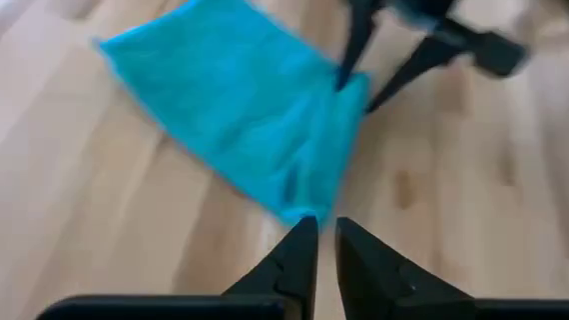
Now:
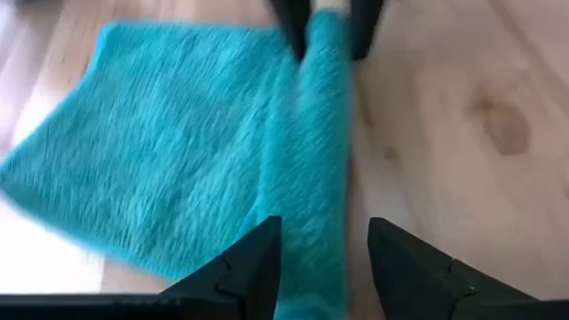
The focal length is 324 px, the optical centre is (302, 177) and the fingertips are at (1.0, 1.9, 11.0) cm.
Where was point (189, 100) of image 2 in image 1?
[262, 72]
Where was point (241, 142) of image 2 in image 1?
[289, 118]
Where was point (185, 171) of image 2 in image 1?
[246, 117]
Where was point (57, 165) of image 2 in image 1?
[155, 66]
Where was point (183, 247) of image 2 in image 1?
[242, 160]
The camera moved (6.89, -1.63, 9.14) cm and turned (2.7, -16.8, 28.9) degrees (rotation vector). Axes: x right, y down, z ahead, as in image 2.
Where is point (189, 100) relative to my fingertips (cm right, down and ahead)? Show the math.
Match in image 1: (262, 72)
Lens distortion: small
With the camera's turn undone = (262, 72) rotated by (-2.7, 16.8, -28.9) degrees = (312, 98)
Shift in x = 312 - 189 = 123 px
Pixels from centre = 312 - 302 = 10 px
Depth = (focal length * move right - pixels from centre * move ahead) / shift = (324 * 6.89 - 10 * 9.14) / 123 = (2232.36 - 91.4) / 123 = 2140.96 / 123 = 17.4 cm
Right of the camera = (x - centre x) * depth / focal length = (189 - 302) * 17.4 / 324 = -6.1 cm
Down from the camera = (y - centre y) * depth / focal length = (100 - 177) * 17.4 / 324 = -4.1 cm
From the fingertips = (right, down, depth) - fingertips = (-6.1, -4.1, 17.4) - (1.0, 1.9, 11.0) = (-7.1, -6.0, 6.4) cm
If I closed now, would that point be between the fingertips? no
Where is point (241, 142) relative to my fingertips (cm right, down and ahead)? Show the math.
Match in image 1: (289, 118)
Lens distortion: small
With the camera's turn undone = (289, 118) rotated by (-2.7, 16.8, -28.9) degrees = (357, 122)
Shift in x = 357 - 241 = 116 px
Pixels from centre = 357 - 302 = 55 px
Depth = (focal length * move right - pixels from centre * move ahead) / shift = (324 * 6.89 - 55 * 9.14) / 116 = (2232.36 - 502.7) / 116 = 1729.66 / 116 = 14.9 cm
Right of the camera = (x - centre x) * depth / focal length = (241 - 302) * 14.9 / 324 = -2.8 cm
Down from the camera = (y - centre y) * depth / focal length = (142 - 177) * 14.9 / 324 = -1.6 cm
From the fingertips = (right, down, depth) - fingertips = (-2.8, -1.6, 14.9) - (1.0, 1.9, 11.0) = (-3.8, -3.5, 3.9) cm
If I closed now, would that point be between the fingertips? no
